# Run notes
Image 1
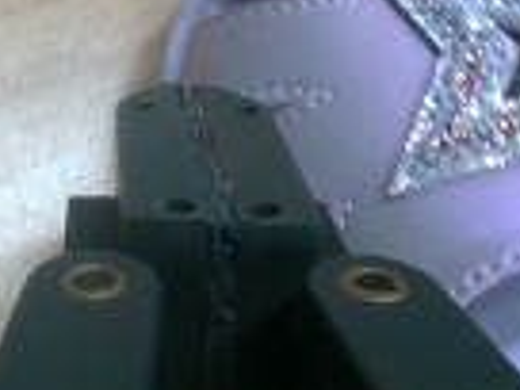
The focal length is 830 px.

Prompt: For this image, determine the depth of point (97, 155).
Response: 131 mm

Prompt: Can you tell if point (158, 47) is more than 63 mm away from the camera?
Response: yes

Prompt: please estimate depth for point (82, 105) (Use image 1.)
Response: 133 mm

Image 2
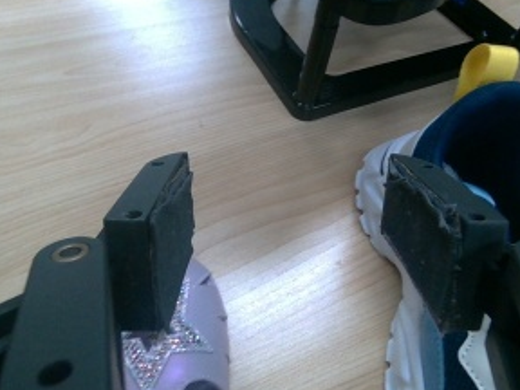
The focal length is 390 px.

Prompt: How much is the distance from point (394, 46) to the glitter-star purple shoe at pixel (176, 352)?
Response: 339 mm

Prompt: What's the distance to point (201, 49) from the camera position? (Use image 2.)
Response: 336 mm

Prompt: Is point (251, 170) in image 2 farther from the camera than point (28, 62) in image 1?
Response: yes

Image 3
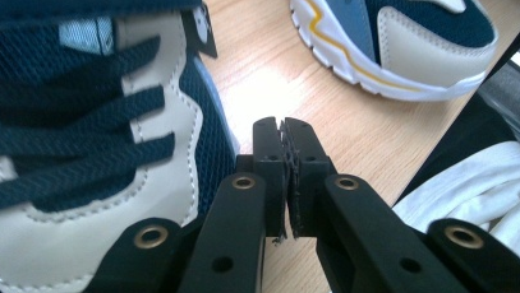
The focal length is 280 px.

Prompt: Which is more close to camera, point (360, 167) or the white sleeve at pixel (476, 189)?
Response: point (360, 167)

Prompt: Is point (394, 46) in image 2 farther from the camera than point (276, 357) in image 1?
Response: yes

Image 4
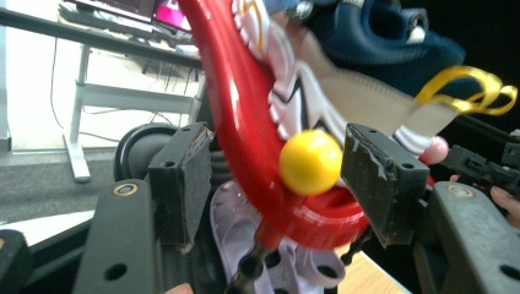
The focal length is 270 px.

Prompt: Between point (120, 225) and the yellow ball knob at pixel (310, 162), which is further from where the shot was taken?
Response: the yellow ball knob at pixel (310, 162)

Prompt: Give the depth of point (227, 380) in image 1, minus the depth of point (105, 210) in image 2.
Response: -157 mm

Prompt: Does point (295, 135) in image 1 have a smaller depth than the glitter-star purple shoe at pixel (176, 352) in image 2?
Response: yes

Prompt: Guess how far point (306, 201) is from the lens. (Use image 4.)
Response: 152 mm

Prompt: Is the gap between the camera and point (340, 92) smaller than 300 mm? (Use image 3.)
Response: yes

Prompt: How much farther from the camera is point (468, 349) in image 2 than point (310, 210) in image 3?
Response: 75 mm

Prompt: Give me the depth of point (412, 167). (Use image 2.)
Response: 103 mm

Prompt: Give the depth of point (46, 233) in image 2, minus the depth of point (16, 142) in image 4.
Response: -1192 mm

